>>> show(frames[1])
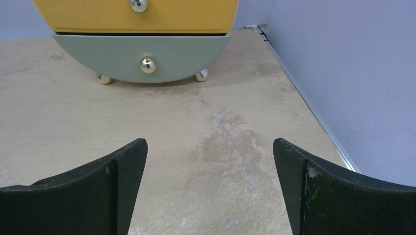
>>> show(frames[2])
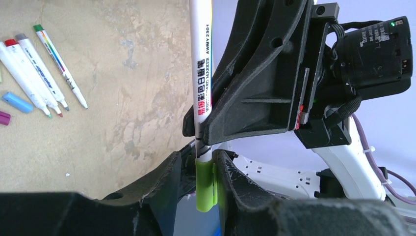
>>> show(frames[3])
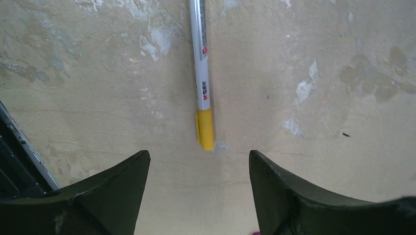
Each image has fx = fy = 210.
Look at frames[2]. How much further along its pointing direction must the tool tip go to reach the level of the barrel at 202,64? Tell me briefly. About 0.010 m along the axis.
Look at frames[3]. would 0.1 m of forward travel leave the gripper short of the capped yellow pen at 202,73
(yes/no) no
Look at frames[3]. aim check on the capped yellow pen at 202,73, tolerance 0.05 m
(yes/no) yes
